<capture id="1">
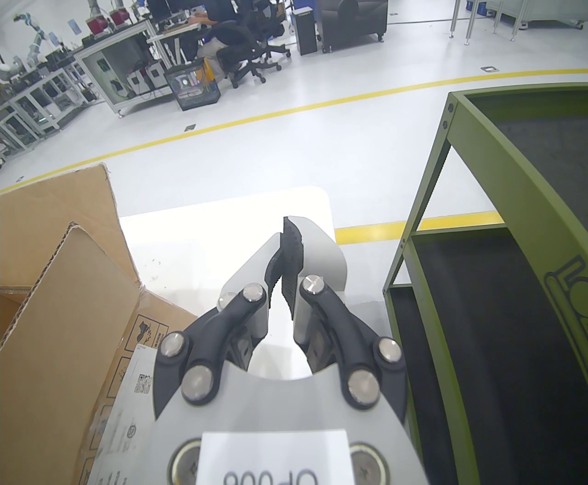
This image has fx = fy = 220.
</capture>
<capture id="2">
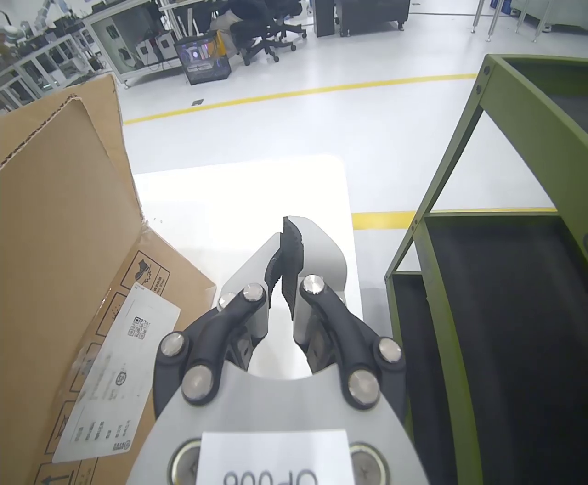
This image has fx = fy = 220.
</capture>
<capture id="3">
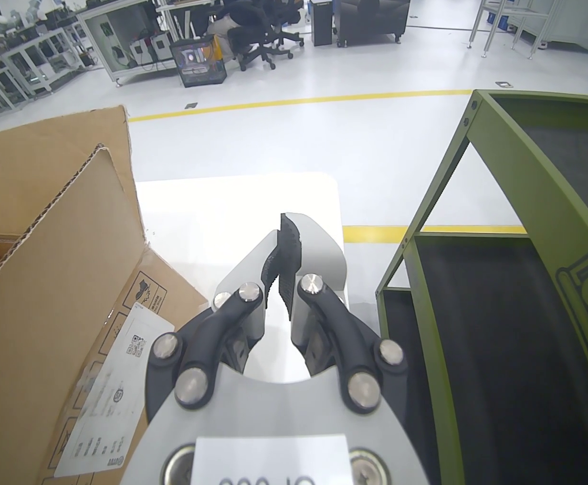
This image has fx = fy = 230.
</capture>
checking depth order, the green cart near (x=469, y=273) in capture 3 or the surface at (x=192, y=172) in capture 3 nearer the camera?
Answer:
the green cart near (x=469, y=273) in capture 3
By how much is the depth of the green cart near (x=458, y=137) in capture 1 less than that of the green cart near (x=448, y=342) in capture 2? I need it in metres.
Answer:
0.09 metres
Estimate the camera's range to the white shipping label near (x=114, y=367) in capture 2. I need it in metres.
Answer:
0.17 metres
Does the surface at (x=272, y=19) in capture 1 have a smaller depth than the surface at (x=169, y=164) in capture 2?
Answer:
no
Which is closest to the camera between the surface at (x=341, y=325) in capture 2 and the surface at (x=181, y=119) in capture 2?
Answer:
the surface at (x=341, y=325) in capture 2
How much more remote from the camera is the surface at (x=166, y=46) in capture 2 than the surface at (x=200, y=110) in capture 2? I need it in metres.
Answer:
0.48 metres
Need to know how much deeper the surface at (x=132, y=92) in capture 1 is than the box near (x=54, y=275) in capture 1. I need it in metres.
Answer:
2.81 metres
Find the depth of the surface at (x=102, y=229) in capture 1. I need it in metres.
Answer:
0.21 metres
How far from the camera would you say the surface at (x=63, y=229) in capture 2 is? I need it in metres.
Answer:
0.11 metres
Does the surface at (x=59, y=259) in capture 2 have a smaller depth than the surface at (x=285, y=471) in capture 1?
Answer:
no
